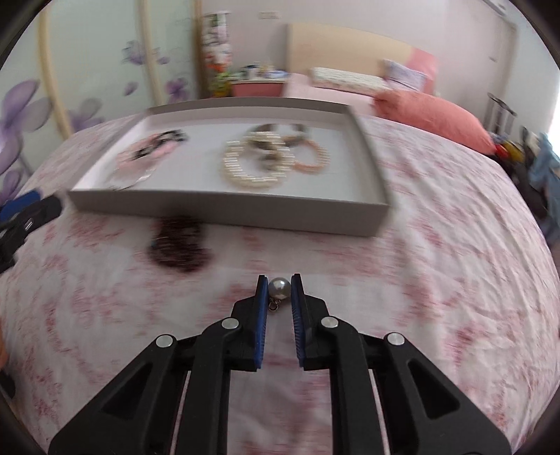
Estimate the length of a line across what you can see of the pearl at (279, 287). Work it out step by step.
Physical size ≈ 1.3 cm
Edges: (279, 277), (279, 300)
Apparent size = 300 − 277 = 23 px
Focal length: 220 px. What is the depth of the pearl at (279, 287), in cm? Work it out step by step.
Distance = focal length × physical size / apparent size = 220 × 1.3 / 23 = 12.4 cm
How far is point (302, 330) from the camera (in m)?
0.072
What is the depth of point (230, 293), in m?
0.125
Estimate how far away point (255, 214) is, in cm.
14.3
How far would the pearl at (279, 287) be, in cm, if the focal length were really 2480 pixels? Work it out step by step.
Distance = focal length × physical size / apparent size = 2480 × 1.3 / 23 = 140.2 cm
